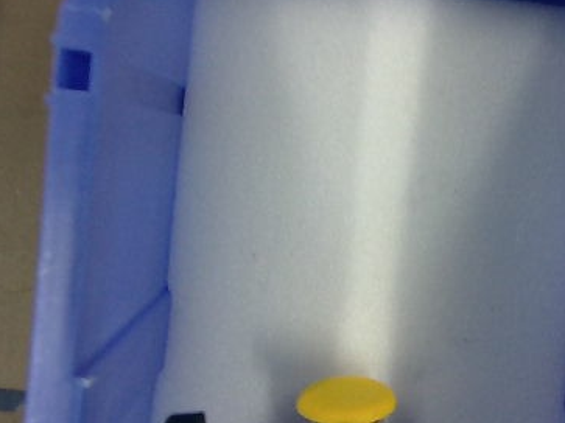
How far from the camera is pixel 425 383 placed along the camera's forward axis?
0.305 meters

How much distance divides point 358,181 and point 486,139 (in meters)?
0.057

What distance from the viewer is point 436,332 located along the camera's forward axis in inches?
11.94

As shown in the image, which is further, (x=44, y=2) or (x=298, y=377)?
(x=44, y=2)

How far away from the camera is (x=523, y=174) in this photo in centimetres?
29.6

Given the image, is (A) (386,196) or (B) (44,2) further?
(B) (44,2)

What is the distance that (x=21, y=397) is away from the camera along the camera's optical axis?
34.6cm

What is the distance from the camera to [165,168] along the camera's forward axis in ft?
0.926

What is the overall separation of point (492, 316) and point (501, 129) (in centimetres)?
7.9

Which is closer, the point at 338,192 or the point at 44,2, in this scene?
the point at 338,192

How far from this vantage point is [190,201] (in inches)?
11.94

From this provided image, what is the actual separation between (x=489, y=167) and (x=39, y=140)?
19.8cm

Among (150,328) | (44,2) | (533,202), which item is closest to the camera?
(150,328)

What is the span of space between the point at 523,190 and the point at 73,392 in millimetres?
191

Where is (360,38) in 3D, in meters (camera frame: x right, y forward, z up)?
(0.032, 0.296, 0.072)

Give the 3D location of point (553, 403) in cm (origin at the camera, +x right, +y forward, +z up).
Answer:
(11.5, 30.3, -8.2)

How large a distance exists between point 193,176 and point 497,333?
5.63 inches

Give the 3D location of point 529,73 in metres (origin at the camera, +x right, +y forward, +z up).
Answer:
(0.104, 0.293, 0.058)

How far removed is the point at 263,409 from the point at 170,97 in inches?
5.29

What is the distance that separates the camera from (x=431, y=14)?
29.4cm

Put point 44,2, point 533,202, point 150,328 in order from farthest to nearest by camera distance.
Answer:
point 44,2 → point 533,202 → point 150,328

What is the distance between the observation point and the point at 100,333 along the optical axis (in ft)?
0.730

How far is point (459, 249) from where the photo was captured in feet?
0.984
